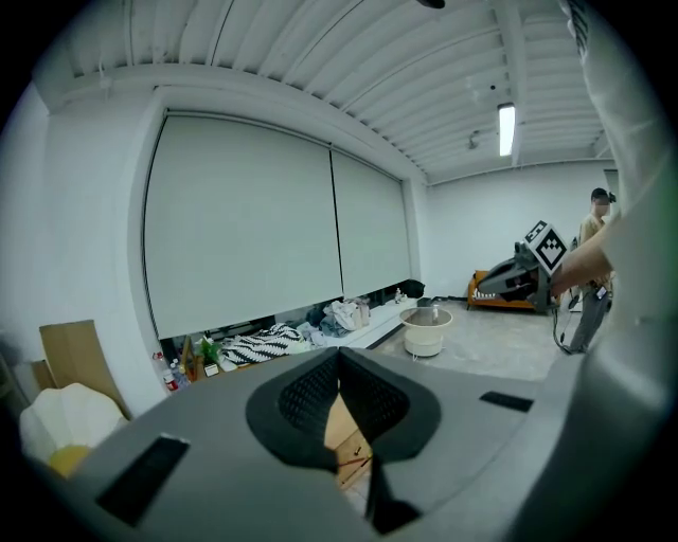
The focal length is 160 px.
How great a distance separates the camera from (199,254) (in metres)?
0.953

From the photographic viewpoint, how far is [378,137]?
1898 mm

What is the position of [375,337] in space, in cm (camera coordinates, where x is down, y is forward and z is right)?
(84.3, 193.3, 47.1)

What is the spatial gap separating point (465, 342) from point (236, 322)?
2.550m

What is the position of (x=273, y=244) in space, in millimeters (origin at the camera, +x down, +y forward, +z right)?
(-234, 1322, -557)

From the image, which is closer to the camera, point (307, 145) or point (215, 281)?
point (215, 281)

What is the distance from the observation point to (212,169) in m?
0.956

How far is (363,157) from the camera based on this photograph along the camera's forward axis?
2.032 metres

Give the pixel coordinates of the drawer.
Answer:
(355,461)

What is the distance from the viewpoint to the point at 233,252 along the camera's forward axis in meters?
1.113

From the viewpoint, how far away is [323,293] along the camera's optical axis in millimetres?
1665

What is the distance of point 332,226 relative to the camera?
173.4cm

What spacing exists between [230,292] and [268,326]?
0.589 meters

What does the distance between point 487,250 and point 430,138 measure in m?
2.450

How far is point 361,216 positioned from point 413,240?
53.78 inches

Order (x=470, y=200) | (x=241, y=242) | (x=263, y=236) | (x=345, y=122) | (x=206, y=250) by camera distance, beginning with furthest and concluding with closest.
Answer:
1. (x=470, y=200)
2. (x=345, y=122)
3. (x=263, y=236)
4. (x=241, y=242)
5. (x=206, y=250)

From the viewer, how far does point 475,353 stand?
1.403 m

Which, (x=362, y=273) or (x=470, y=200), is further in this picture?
(x=470, y=200)
